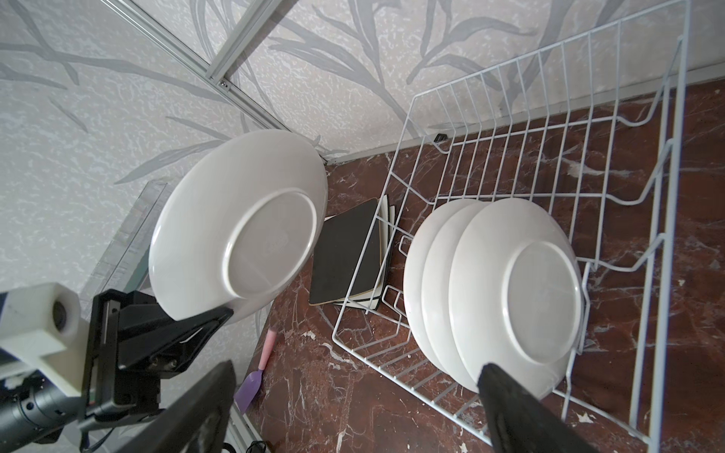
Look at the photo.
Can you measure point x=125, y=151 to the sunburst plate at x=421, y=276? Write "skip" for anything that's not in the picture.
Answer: skip
